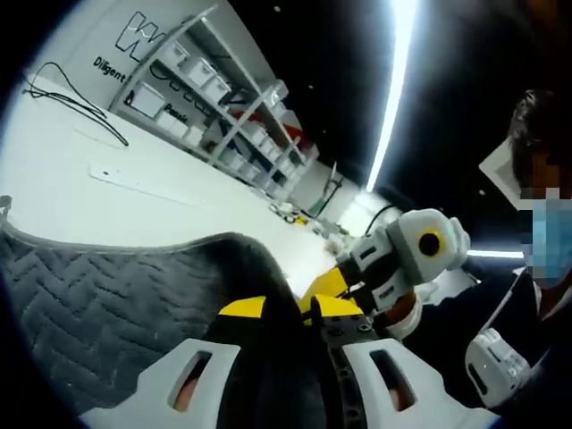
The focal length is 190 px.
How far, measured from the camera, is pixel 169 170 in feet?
1.399

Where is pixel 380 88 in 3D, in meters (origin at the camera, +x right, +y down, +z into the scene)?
(1.285, -1.783, 2.016)

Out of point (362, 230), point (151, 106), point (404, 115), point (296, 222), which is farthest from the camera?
point (362, 230)

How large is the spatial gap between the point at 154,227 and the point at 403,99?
9.831 ft

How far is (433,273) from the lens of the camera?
0.145 meters

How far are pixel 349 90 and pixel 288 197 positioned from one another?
3.838 m

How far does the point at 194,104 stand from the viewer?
2.116 meters

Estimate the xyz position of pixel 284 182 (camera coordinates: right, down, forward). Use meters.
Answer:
(-0.129, -0.868, 5.181)

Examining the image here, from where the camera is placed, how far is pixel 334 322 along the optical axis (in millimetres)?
81

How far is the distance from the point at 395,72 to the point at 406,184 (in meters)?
3.474

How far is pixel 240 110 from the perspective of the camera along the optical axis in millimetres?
2739

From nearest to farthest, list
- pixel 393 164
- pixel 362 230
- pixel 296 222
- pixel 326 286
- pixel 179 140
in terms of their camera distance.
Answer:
pixel 326 286 < pixel 296 222 < pixel 179 140 < pixel 393 164 < pixel 362 230

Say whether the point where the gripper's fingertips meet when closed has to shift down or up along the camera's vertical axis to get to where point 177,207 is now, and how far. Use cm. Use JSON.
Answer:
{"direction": "up", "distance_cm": 6.2}

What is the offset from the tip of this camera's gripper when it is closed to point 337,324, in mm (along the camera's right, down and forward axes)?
(26, 3, -46)

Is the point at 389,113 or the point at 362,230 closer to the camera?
the point at 389,113

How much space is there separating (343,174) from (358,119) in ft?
10.596

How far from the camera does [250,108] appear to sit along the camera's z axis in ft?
7.385

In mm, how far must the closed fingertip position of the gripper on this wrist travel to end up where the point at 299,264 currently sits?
369

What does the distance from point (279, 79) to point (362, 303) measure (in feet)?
10.113

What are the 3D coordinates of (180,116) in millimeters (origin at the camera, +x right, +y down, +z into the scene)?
(-1522, -1361, 2069)

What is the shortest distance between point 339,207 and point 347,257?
243.55 inches

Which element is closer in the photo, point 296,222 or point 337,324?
point 337,324

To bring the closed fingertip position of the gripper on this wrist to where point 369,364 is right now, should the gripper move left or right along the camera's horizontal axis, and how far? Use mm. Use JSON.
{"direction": "right", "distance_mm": 33}

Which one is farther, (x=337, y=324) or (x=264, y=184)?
(x=264, y=184)

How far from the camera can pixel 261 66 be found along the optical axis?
2500 millimetres

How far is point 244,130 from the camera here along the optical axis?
9.238 feet

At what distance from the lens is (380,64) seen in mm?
1606
